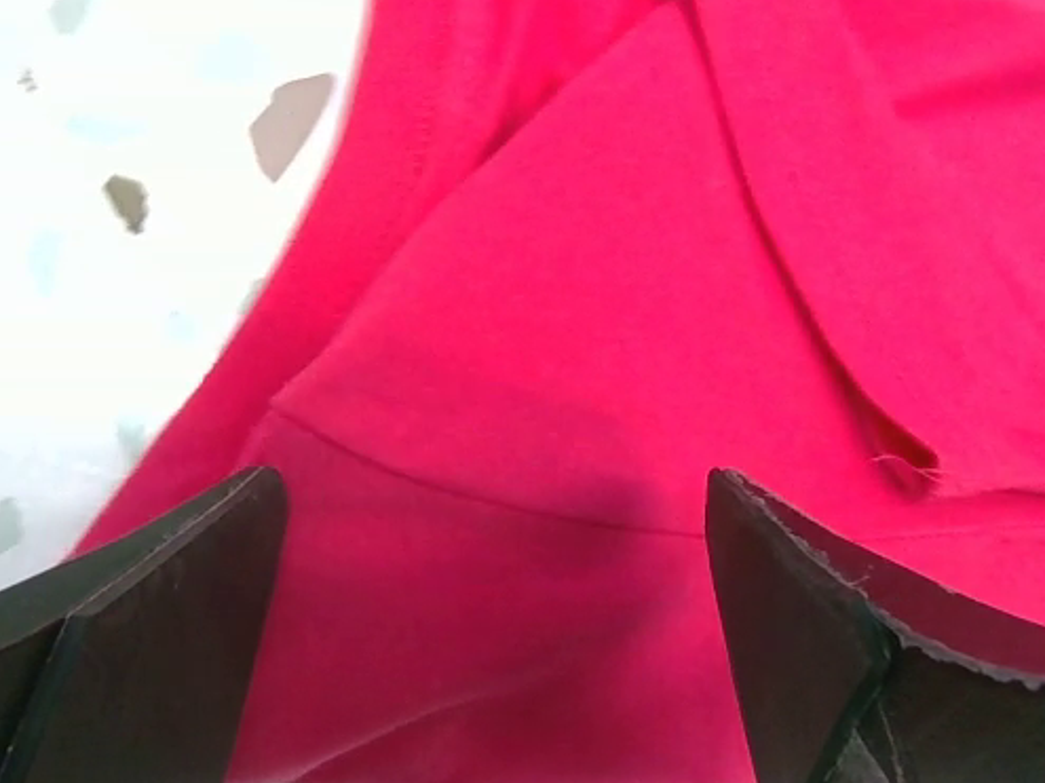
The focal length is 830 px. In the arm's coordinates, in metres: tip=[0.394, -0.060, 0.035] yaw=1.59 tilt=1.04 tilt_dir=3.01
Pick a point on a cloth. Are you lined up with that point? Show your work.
Cloth: at (769, 163)
Spot straight below the gripper: (474, 492)
Gap right in the picture ≈ 0.071 m
Gap up in the picture ≈ 0.078 m
Picture right, in the arm's axes = (cos(yaw), sin(yaw)) = (cos(1.59), sin(1.59)) = (-0.019, 1.000)
Picture up, in the arm's axes = (-sin(yaw), cos(yaw)) = (-1.000, -0.019)
Move = gap right · picture right + gap up · picture up = 0.071 · (-0.019, 1.000) + 0.078 · (-1.000, -0.019) = (-0.079, 0.070) m
New position = tip + move = (0.394, -0.060) + (-0.079, 0.070) = (0.315, 0.010) m
Distance to move = √((-0.079)² + 0.070²) = 0.106 m
Lined up (within 0.02 m)? 0.106 ≥ 0.02, so no
